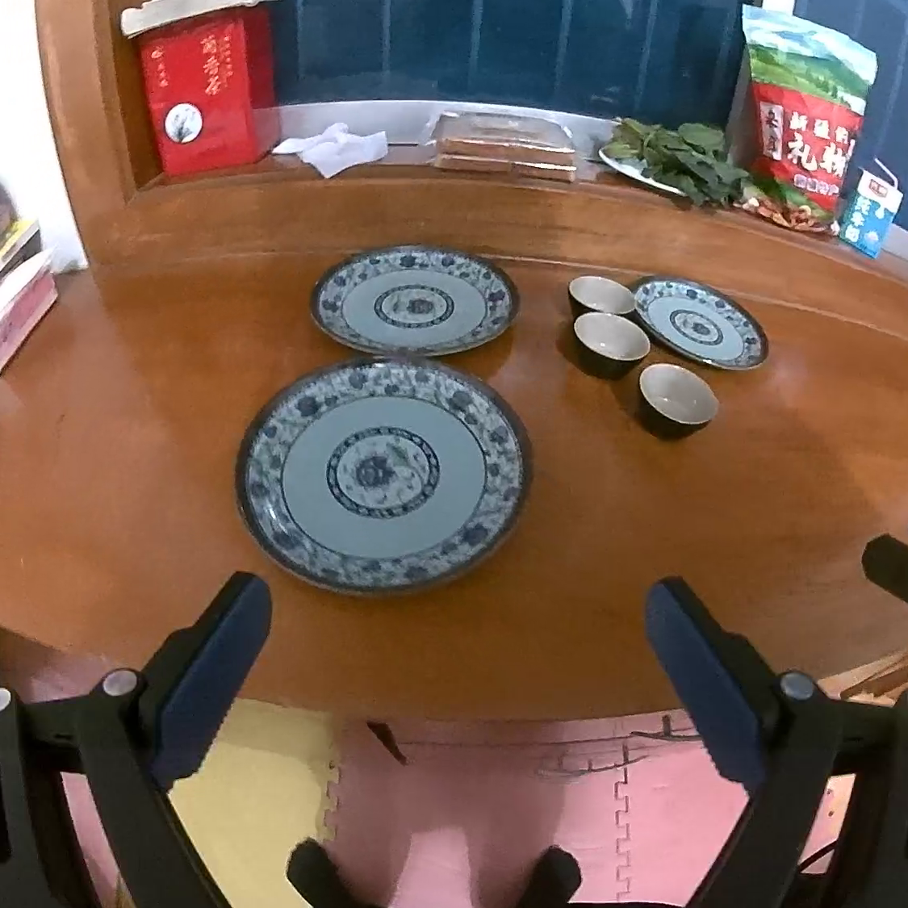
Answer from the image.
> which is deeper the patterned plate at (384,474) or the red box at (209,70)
The red box
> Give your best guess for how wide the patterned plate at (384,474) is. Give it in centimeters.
17.3 centimeters
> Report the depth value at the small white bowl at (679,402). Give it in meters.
0.337 meters
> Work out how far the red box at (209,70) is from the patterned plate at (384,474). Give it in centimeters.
45.1 centimeters
